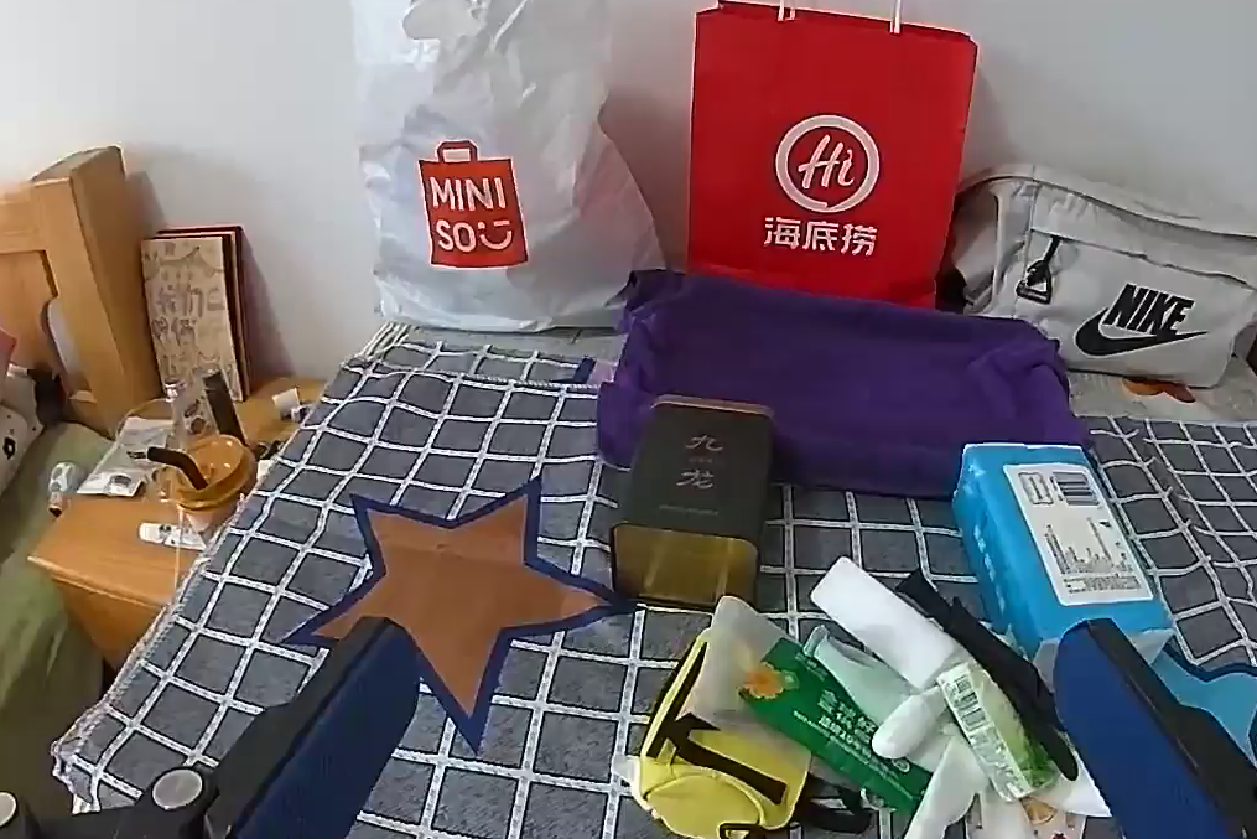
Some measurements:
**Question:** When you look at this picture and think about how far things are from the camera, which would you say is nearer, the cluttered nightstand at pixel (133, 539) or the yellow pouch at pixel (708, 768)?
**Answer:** the yellow pouch

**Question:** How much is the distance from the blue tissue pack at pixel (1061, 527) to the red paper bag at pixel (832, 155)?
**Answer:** 35.4 centimetres

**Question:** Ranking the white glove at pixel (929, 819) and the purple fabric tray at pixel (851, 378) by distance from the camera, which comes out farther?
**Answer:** the purple fabric tray

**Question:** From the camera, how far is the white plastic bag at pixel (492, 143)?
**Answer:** 51.4 centimetres

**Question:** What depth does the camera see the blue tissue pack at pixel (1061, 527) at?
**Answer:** 41.6 centimetres

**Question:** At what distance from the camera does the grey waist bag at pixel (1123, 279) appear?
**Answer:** 63.1 centimetres

